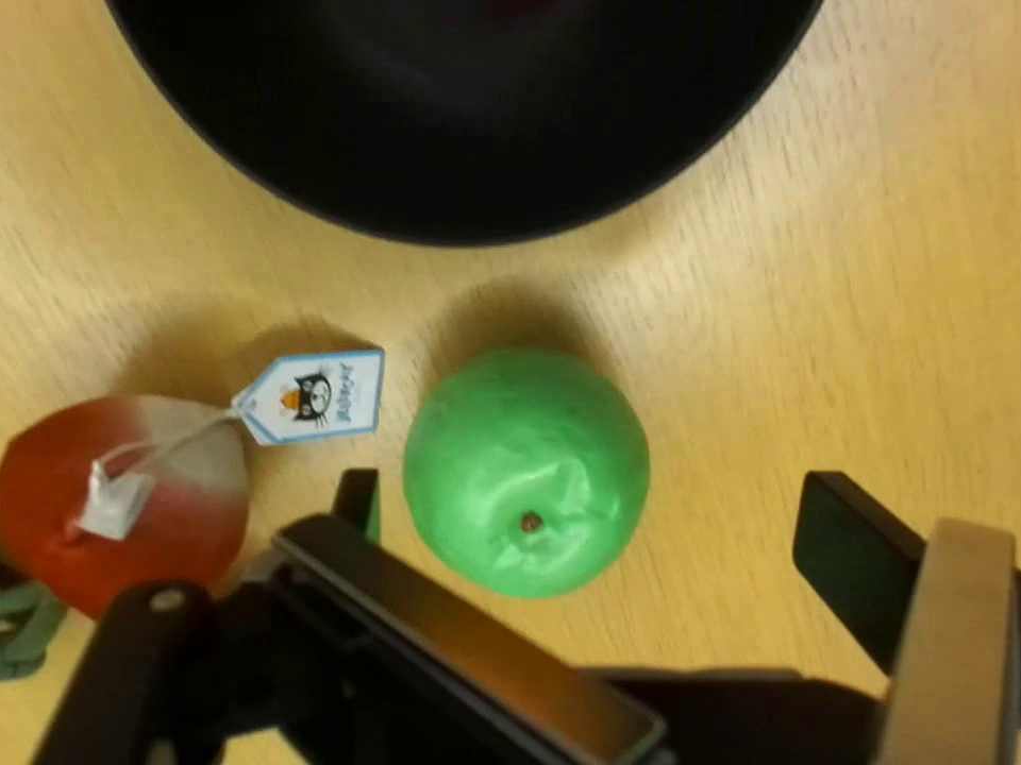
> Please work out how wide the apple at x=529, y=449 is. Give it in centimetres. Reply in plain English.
roughly 7.4 cm
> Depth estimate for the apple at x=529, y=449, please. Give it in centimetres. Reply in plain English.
Estimated at 22.2 cm.
